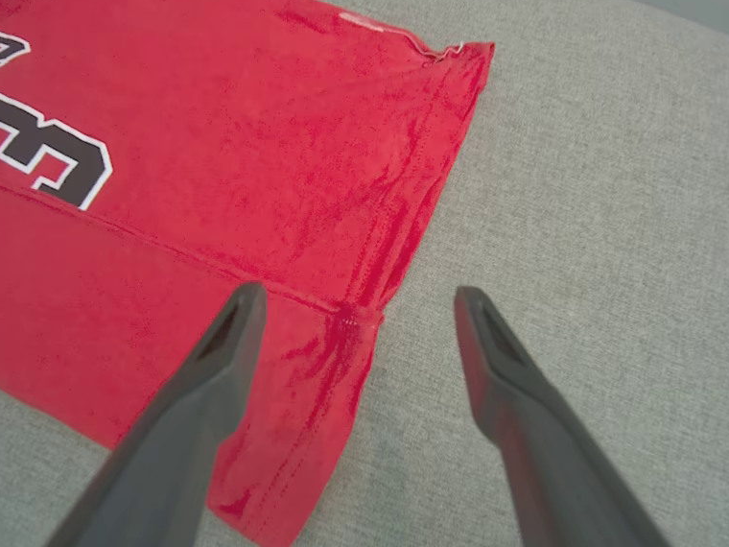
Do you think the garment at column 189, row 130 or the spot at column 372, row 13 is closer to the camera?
garment at column 189, row 130

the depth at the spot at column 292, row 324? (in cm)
20.2

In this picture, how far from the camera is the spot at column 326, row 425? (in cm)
19.4

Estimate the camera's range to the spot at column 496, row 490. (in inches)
7.8

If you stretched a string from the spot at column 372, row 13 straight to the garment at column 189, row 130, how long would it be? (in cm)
12.6

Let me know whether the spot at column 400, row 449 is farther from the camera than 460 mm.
No.

